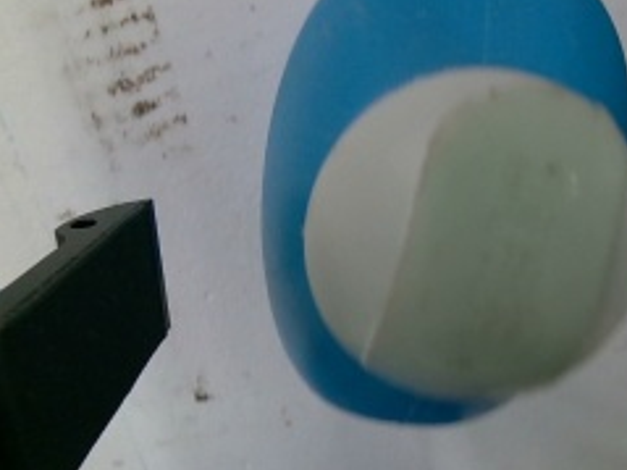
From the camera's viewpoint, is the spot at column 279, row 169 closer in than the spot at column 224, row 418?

yes

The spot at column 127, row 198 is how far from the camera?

around 26.0 cm

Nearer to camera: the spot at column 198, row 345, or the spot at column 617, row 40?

the spot at column 617, row 40

